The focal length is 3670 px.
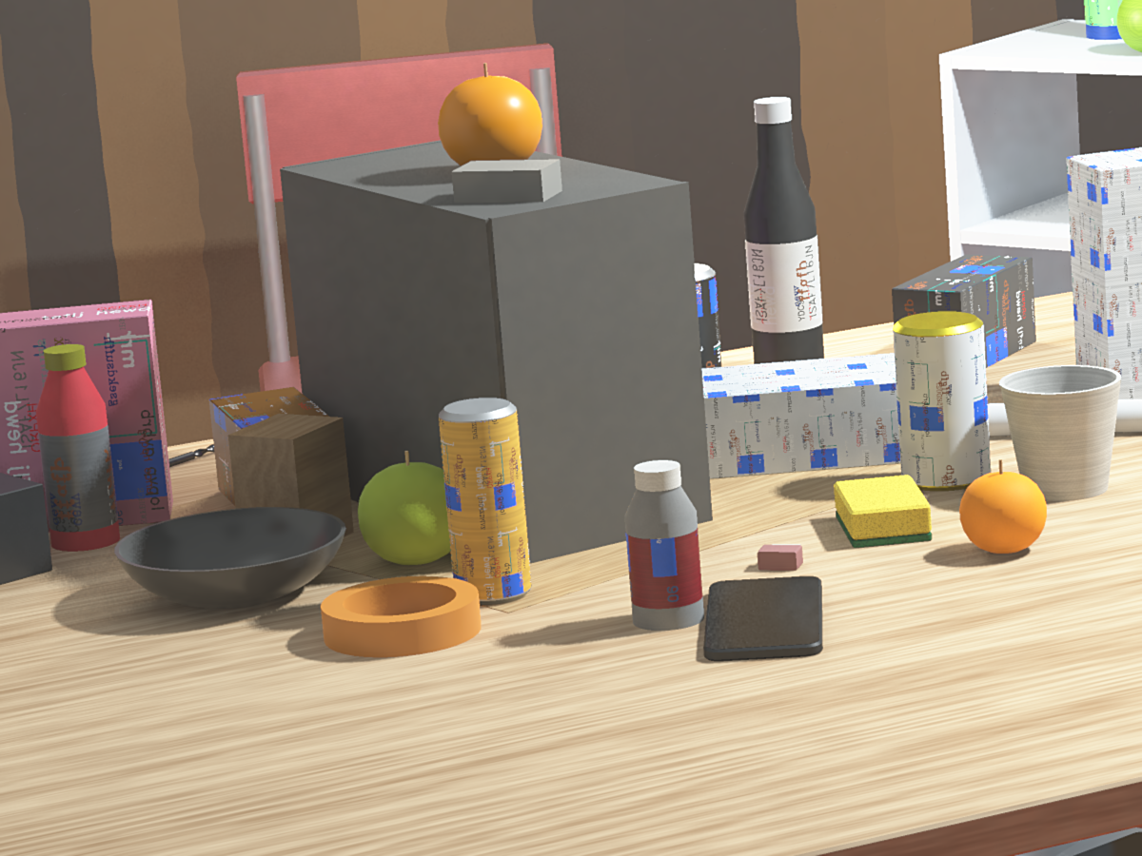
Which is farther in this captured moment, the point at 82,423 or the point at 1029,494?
the point at 82,423

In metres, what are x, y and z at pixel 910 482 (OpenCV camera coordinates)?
(0.242, 0.039, 2.618)

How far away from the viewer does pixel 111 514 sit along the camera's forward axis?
2.73m

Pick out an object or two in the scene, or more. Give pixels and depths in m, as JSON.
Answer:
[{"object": "can", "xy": [941, 399], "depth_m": 2.667}, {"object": "phone", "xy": [764, 618], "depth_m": 2.389}]

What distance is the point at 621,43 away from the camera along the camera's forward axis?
217.18 inches

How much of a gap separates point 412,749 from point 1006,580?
1.534ft

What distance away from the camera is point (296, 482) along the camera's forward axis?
8.660 feet

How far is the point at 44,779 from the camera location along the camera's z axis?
2.21 meters

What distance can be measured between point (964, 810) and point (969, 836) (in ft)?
0.05

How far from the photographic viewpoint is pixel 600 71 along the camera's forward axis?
217.44 inches

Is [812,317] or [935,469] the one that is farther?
[812,317]

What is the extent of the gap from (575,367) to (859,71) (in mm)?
3058

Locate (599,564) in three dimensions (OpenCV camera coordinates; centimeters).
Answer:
(2.0, 9.6, 257.1)

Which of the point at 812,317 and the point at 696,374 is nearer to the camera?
the point at 696,374

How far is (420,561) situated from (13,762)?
0.43 m

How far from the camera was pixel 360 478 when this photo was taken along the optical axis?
2.78 metres

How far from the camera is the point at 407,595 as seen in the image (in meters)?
2.48

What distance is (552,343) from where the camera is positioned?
256.6cm
